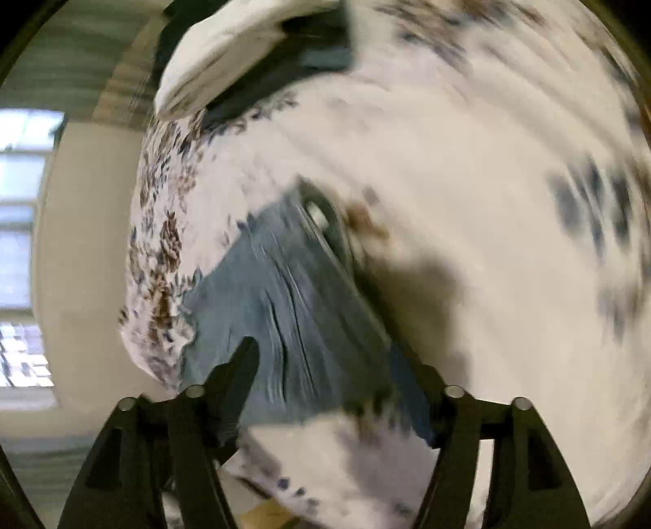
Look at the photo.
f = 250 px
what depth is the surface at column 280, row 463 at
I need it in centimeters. 27.4 cm
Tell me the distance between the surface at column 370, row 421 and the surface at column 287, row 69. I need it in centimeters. 41.5 cm
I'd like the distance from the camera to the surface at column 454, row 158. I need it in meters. 0.154 m
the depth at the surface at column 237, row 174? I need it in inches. 12.4 in
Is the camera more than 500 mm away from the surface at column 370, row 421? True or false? False
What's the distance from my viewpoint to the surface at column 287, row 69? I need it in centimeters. 24.6 cm
